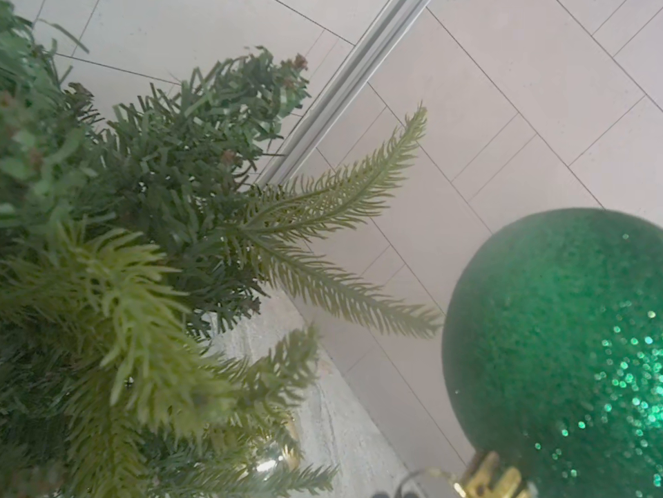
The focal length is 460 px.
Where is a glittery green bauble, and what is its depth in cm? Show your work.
Pixel: (590, 316)
Opposite edges: (538, 490), (634, 217)
Size in pixels = √((634 − 538)² + (490 − 217)²) = 289 px
Actual size ≈ 5.2 cm
Depth = focal length × actual size / size in pixels = 460 × 5.2 / 289 = 8.3 cm
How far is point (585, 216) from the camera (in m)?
0.095
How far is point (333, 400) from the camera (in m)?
0.653
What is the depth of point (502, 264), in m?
0.094
